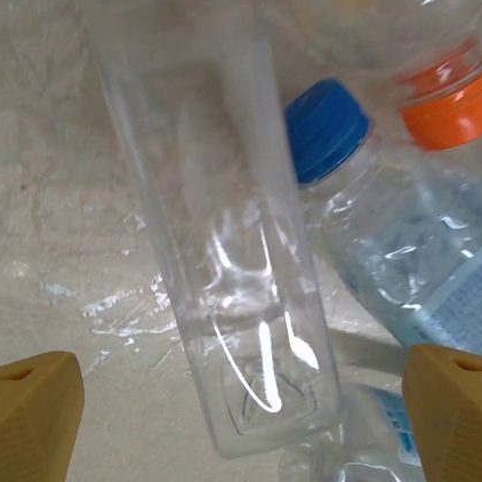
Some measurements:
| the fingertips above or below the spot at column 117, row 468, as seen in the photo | Above. |
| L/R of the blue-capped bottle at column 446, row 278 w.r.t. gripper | Right. |
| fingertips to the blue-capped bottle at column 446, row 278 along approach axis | 4.2 centimetres. |
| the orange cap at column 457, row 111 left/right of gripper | Right. |
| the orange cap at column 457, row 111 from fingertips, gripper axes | Right 6.5 centimetres, then up 3.9 centimetres, then forward 6.2 centimetres. |
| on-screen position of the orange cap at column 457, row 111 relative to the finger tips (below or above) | Above. |
